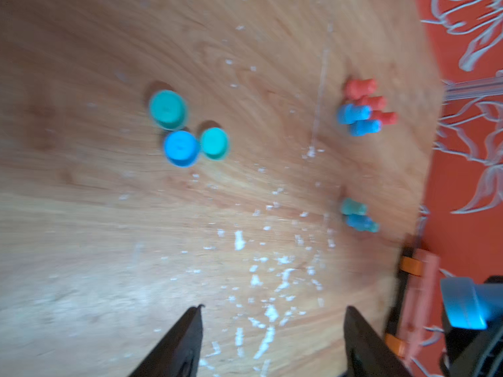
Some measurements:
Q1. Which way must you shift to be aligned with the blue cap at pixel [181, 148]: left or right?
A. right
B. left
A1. B

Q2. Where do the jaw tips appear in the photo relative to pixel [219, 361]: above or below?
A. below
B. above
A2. B

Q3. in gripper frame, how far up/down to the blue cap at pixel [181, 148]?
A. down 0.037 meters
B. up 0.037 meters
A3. B

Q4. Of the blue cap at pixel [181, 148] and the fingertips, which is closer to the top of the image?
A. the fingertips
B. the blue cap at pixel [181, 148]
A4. B

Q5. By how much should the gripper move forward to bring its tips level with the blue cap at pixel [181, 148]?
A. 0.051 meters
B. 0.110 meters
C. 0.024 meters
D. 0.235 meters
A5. B

